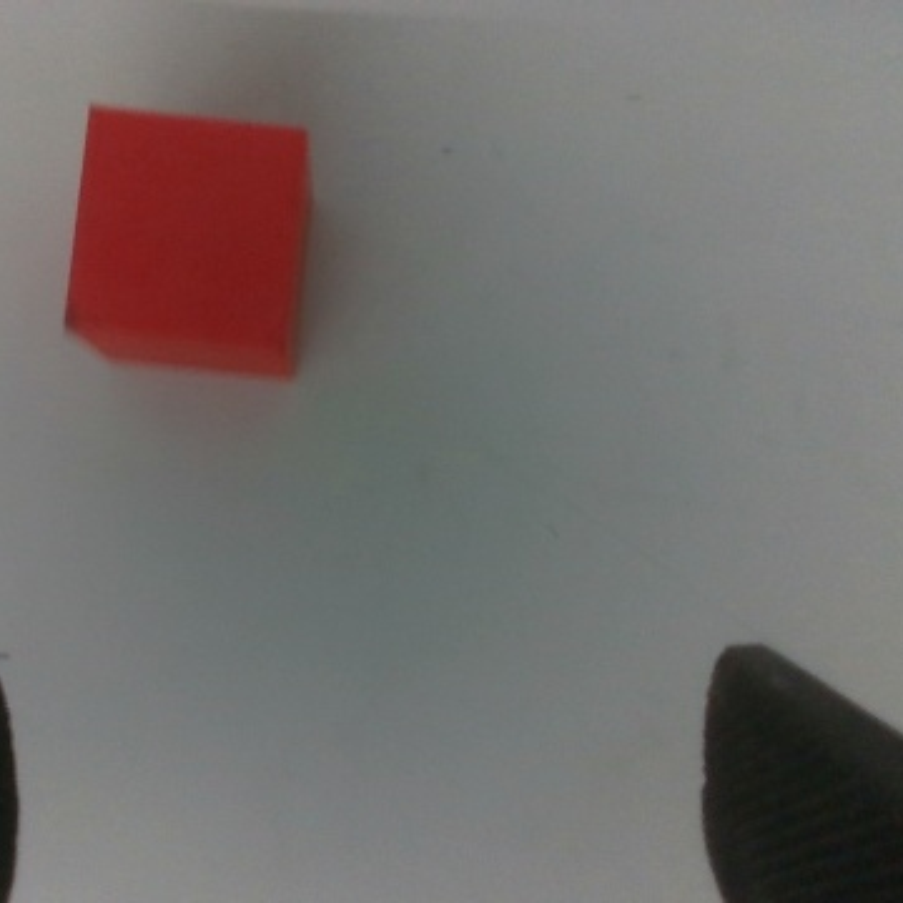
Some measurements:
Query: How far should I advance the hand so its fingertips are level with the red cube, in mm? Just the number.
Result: 156
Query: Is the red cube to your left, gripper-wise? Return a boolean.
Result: True
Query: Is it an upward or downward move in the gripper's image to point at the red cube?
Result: up
